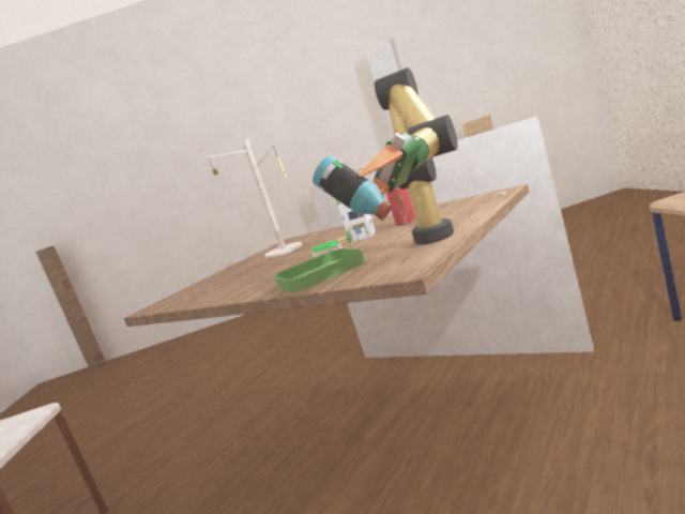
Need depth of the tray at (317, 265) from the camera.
4.2 ft.
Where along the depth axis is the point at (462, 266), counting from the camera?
6.6 ft.
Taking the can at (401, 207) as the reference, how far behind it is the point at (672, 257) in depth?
3.2 ft.
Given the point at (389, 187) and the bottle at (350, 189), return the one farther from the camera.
The point at (389, 187).
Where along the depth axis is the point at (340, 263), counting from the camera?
3.7 ft.
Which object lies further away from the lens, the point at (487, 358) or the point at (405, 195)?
The point at (487, 358).
